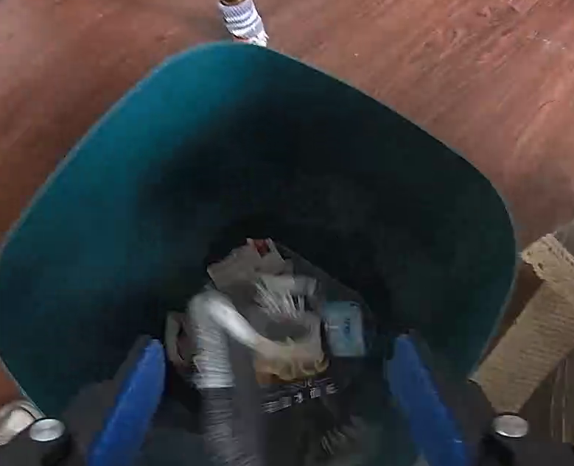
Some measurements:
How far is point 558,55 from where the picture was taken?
Approx. 59.2 cm.
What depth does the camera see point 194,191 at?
Approx. 35.8 cm.
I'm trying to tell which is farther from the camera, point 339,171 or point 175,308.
Point 175,308.
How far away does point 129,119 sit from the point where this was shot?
Approx. 23.9 cm.
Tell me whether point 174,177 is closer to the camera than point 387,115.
No.
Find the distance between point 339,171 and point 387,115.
Approx. 8.3 cm.
